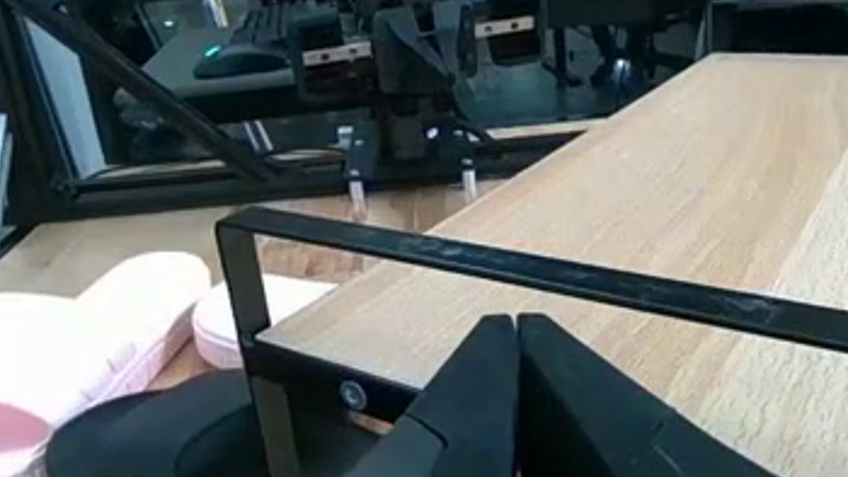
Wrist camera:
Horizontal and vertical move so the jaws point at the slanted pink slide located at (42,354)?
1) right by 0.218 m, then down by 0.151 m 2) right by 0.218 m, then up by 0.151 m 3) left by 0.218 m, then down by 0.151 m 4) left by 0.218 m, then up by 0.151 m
3)
